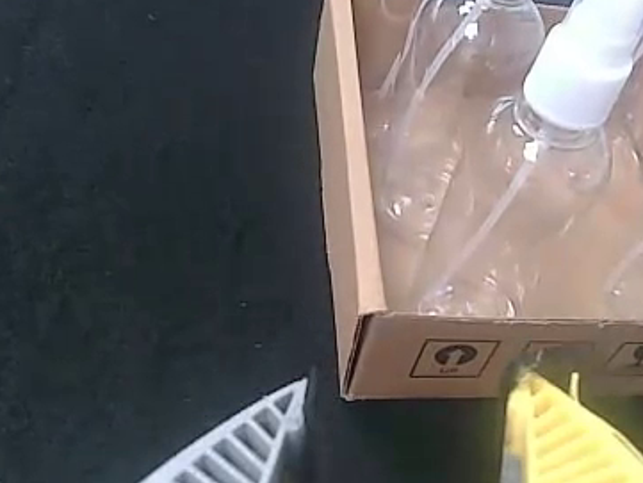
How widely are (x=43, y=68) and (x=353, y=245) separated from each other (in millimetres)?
173

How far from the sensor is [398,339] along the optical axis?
9.36 inches

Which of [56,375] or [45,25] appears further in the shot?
[45,25]

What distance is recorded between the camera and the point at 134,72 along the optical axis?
13.77 inches

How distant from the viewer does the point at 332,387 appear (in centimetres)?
27.0

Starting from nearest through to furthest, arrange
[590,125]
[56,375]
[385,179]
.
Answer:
[590,125], [56,375], [385,179]

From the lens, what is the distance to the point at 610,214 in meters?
0.33

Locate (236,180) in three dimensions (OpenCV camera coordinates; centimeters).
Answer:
(-3.3, -2.4, 32.1)

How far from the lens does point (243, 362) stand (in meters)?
0.27

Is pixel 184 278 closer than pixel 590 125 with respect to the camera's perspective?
No

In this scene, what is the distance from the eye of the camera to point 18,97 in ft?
1.09

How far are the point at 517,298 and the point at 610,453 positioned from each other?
7.62 inches

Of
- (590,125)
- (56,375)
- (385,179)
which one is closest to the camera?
(590,125)

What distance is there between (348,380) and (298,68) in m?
0.16

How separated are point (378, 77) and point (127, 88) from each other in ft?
0.34

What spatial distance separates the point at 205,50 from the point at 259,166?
0.07 metres

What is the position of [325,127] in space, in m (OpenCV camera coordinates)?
(0.001, -0.045, 0.322)

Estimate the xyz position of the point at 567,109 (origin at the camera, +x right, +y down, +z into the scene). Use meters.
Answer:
(0.063, -0.034, 0.202)

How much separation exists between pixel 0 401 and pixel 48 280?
0.04 m

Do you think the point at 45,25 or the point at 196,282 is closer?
the point at 196,282

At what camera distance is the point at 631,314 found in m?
0.30

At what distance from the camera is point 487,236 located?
0.25 meters

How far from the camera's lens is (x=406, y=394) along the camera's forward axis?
26.6cm
